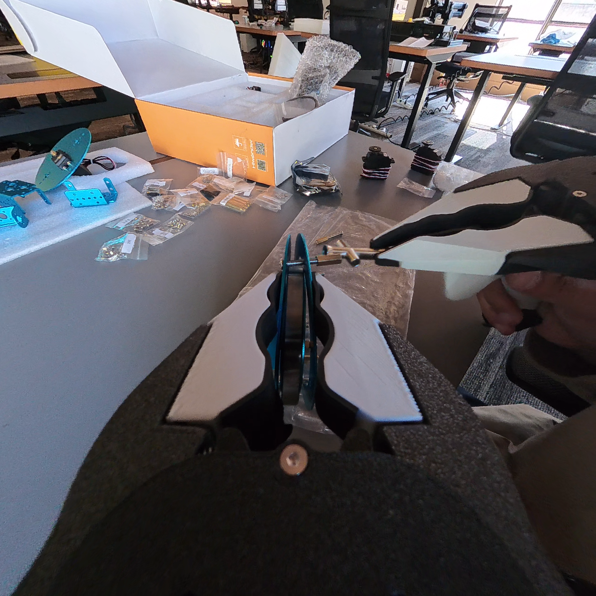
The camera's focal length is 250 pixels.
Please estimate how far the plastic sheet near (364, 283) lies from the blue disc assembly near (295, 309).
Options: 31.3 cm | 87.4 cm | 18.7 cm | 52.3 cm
18.7 cm
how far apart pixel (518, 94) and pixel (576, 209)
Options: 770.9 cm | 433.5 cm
433.5 cm
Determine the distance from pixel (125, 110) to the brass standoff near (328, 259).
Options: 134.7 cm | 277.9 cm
134.7 cm
